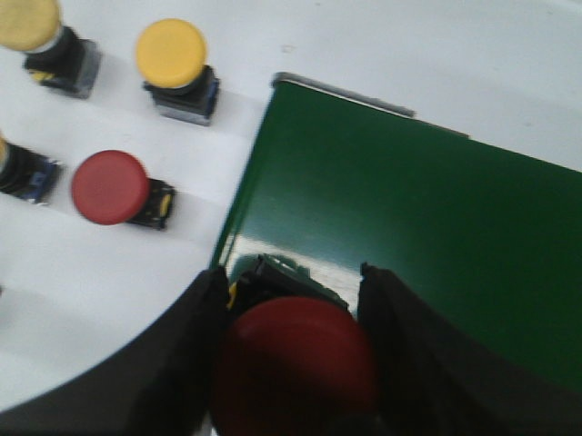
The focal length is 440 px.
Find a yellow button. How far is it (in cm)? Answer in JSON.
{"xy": [170, 50], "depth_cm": 23.9}
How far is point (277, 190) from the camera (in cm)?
23.5
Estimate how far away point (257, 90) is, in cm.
31.6
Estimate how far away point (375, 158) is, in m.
0.240
